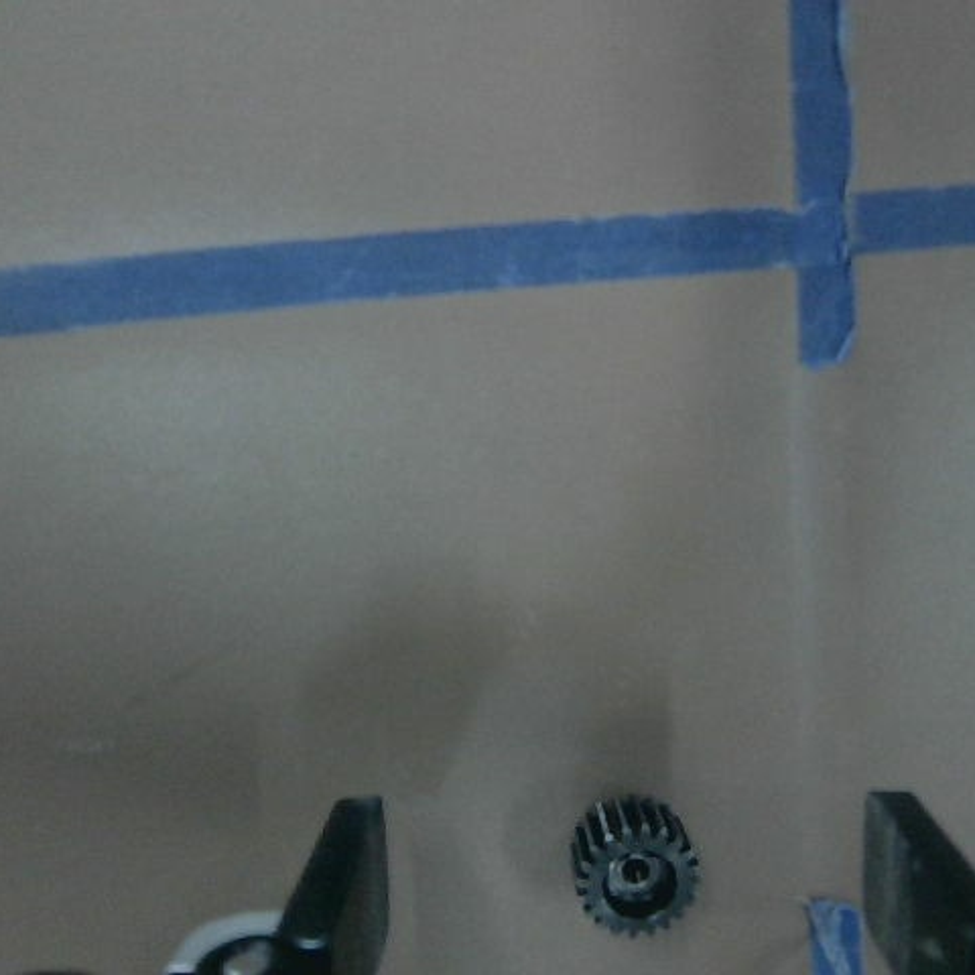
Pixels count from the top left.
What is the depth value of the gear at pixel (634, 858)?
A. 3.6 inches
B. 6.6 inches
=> B
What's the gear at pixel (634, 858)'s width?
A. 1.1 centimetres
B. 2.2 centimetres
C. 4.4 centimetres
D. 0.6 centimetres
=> B
